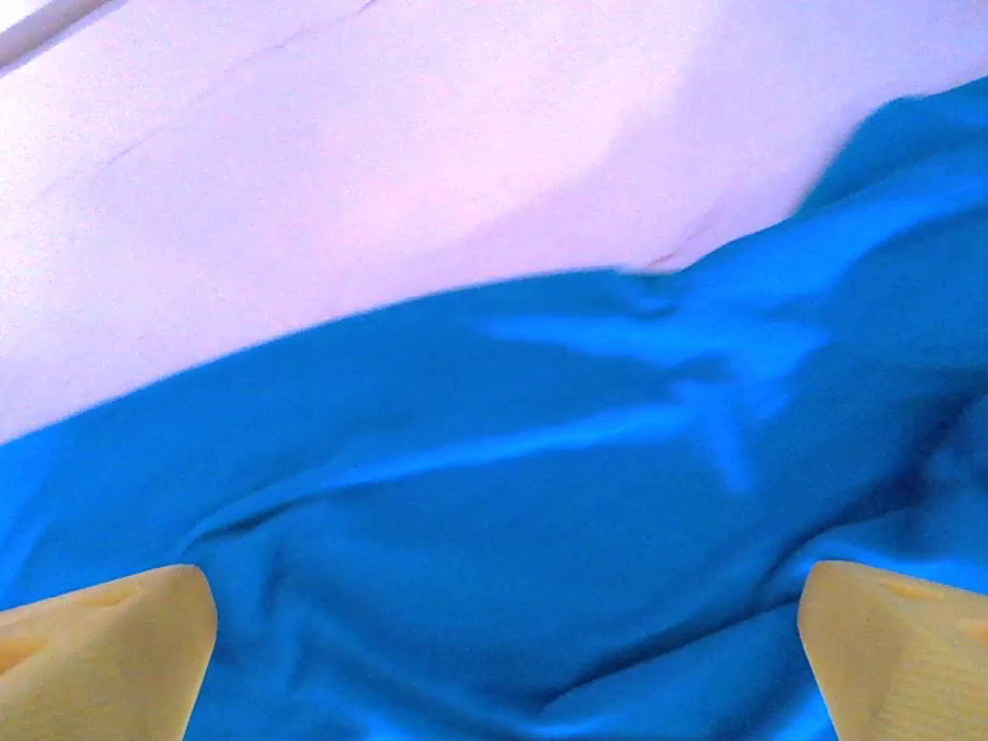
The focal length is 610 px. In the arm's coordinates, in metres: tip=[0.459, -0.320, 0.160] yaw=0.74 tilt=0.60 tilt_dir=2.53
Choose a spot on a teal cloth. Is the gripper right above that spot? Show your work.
Teal cloth: at (536, 508)
Spot straight below the gripper: (559, 513)
Offset right in the picture ~ -0.008 m
Offset up in the picture ~ 0.002 m
Picture right, in the arm's axes = (cos(yaw), sin(yaw)) = (cos(0.74), sin(0.74)) = (0.738, 0.674)
Picture up, in the arm's axes = (-sin(yaw), cos(yaw)) = (-0.674, 0.738)
Move = offset right * picture right + offset up * picture up = -0.008 * (0.738, 0.674) + 0.002 * (-0.674, 0.738) = (-0.007, -0.004) m
New position = tip + move = (0.459, -0.320) + (-0.007, -0.004) = (0.452, -0.324) m
Length of the move = sqrt((-0.007)**2 + (-0.004)**2) = 0.008 m
Lined up (within 0.02 m)? 0.008 < 0.02, so yes
